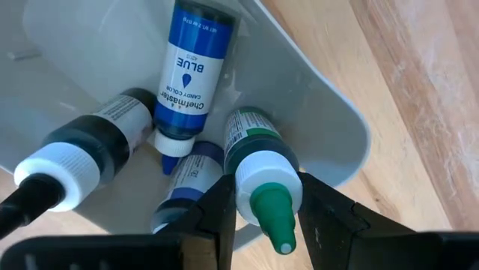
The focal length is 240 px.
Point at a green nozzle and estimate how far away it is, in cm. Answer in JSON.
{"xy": [270, 199], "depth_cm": 8.0}
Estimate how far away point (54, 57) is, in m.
0.17
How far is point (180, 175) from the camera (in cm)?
14.8
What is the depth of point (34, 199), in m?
0.09
